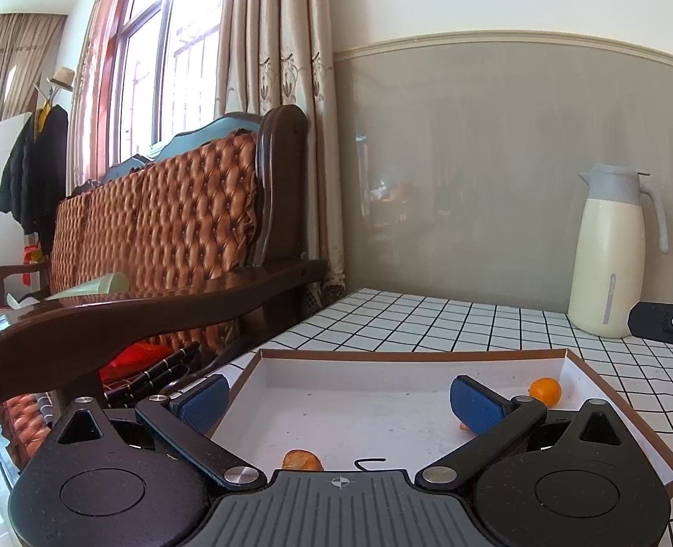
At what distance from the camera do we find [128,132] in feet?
5.113

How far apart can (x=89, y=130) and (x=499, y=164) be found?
1899 mm

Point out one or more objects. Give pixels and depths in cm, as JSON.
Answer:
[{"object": "shallow box", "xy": [412, 357], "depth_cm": 31.6}, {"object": "small orange", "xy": [545, 391], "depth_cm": 26.3}, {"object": "wooden sofa armrest", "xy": [160, 310], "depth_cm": 36.4}, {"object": "checked counter", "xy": [430, 319], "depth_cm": 53.5}]

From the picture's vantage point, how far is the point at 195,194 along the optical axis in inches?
27.87

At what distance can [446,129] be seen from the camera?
0.612 metres

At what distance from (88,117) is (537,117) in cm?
198.1

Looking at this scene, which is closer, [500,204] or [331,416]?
[331,416]

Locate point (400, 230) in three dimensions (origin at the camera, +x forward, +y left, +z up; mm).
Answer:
(701, -134, 92)

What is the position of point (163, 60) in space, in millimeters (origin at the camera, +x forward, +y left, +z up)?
(1165, 783, 984)

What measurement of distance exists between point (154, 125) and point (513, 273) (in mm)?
1453

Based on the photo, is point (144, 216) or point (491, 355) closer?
point (491, 355)

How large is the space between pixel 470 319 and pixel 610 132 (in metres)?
0.467

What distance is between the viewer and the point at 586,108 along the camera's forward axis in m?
0.457

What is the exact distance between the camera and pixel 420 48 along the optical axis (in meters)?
0.595

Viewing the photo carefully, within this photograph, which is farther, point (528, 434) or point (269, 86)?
point (269, 86)

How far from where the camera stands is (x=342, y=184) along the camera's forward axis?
2.454 ft

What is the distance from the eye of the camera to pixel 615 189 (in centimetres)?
37.2

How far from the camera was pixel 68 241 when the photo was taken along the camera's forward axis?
3.916ft
